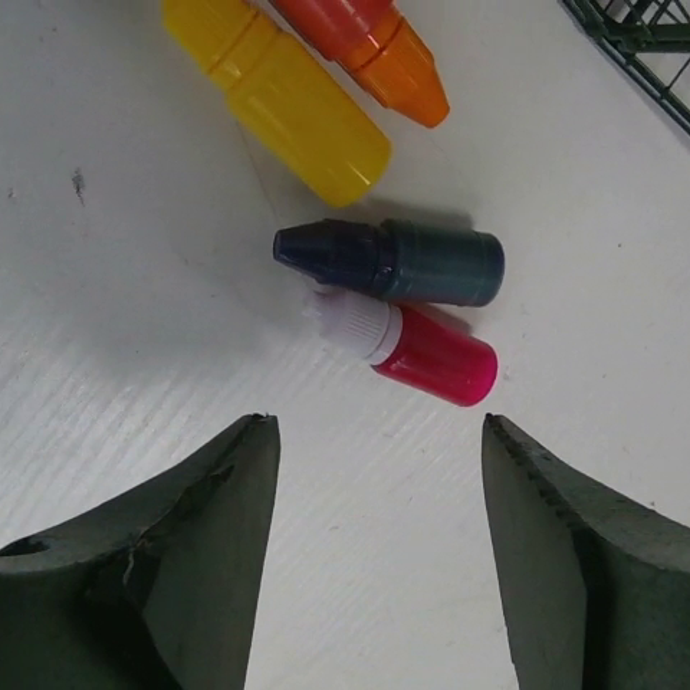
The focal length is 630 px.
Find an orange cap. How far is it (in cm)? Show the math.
Position in the image: (391, 63)
Endpoints: (379, 101), (429, 51)
Apparent size = sqrt((429 - 379)^2 + (101 - 51)^2) = 71 px
True size: about 1.5 cm
Distance from the camera = focal length * true size / apparent size = 630 * 1.5 / 71 = 13.3 cm
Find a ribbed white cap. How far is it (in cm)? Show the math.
Position in the image: (361, 322)
Endpoints: (307, 297), (397, 342)
Apparent size = sqrt((397 - 307)^2 + (342 - 297)^2) = 101 px
True size: about 2.6 cm
Distance from the camera = focal length * true size / apparent size = 630 * 2.6 / 101 = 16.2 cm
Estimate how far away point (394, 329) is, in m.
0.162
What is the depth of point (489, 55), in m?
0.160
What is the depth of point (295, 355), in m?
0.173
